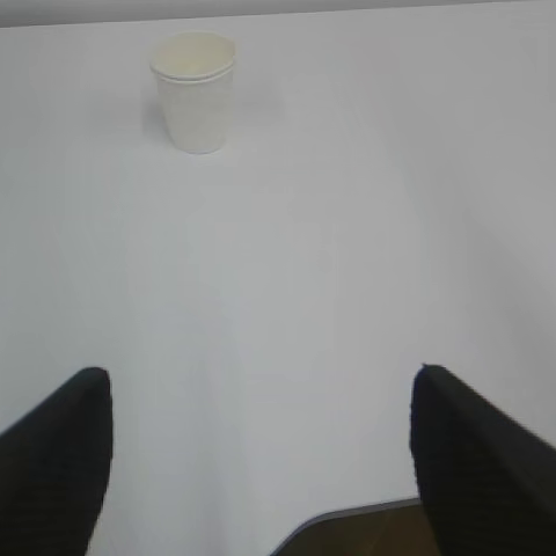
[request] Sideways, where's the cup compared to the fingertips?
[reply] Looks like 5.1 cm left.
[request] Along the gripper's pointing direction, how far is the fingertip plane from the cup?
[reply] 38.6 cm ahead.
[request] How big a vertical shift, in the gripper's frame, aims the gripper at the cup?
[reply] That's 3.4 cm up, gripper frame.
